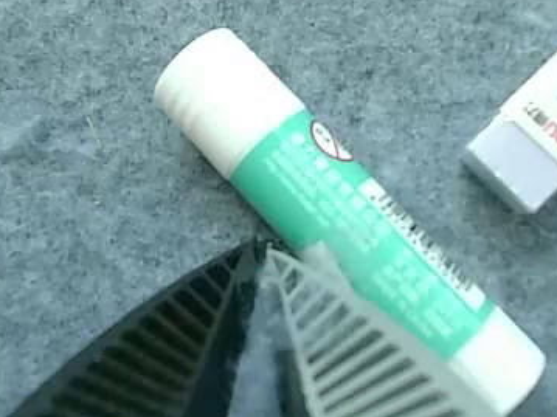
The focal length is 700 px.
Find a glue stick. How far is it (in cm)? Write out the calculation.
Position in the image: (256, 132)
Opposite edges: (179, 52), (516, 404)
Span in pixels = sqrt((516 - 179)^2 + (404 - 52)^2) = 487 px
Actual span ≈ 8.2 cm
Distance from the camera = focal length * actual span / span in pixels = 700 * 8.2 / 487 = 11.8 cm
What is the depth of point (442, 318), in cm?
11.4
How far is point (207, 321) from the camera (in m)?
0.11
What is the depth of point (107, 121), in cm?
14.3
